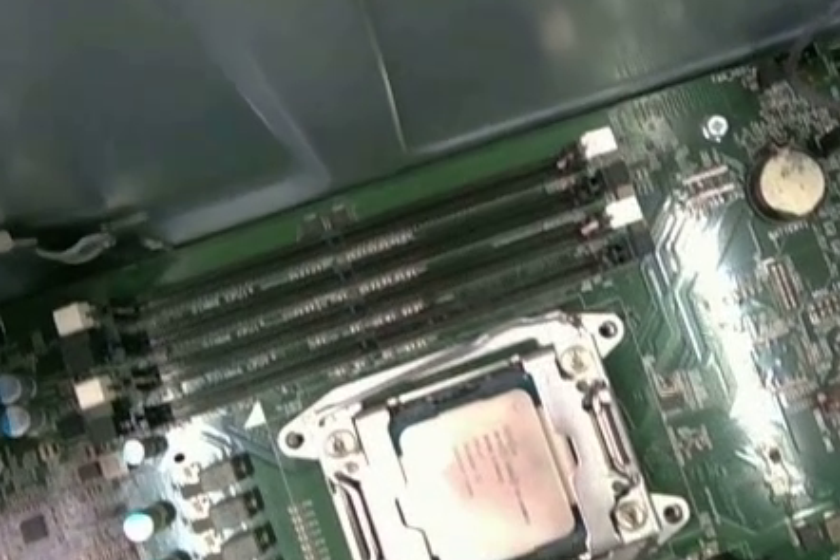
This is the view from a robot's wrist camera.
Does a 0.04 m opening suffice to grasp the coin battery at (785,181) across its width? (Y/N)
Answer:
Y
Give me the depth of the silvery cpu cover at (610,441). Use meters. Roughly is fine.
Answer:
0.21
Checking: how far is the coin battery at (785,181) from the silvery cpu cover at (610,441) (meters)? Roughly is fine.
Answer:
0.09
